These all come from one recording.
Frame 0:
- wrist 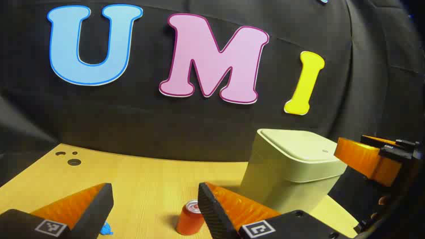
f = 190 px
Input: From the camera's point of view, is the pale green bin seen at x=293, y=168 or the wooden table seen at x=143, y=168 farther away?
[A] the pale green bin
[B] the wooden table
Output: B
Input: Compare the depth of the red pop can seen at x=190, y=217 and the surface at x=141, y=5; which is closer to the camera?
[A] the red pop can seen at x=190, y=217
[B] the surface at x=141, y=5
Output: A
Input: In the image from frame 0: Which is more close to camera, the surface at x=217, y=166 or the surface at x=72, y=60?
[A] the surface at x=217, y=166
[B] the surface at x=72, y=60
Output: B
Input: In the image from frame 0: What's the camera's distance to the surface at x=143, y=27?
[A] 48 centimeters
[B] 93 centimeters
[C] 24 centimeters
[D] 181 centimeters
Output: A
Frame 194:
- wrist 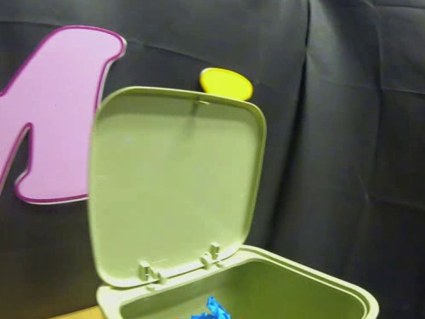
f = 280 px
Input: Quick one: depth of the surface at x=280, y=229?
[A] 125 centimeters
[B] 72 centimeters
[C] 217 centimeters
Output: B
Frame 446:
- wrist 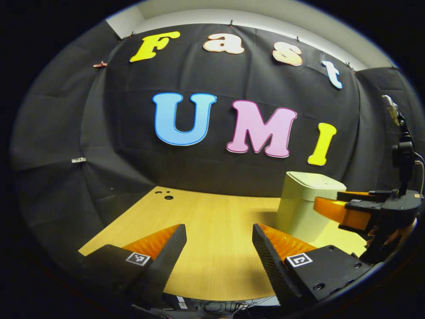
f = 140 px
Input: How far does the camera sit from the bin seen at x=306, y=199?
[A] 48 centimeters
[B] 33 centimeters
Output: B
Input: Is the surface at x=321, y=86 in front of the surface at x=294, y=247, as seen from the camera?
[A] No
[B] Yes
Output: A
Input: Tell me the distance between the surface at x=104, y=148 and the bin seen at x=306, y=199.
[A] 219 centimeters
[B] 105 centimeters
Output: B
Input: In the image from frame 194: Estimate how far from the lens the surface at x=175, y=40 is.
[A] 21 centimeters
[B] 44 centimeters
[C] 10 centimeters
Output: B
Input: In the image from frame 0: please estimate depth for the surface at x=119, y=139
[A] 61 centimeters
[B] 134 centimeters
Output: A
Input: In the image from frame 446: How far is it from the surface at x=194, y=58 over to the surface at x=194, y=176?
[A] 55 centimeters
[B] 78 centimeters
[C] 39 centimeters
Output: B
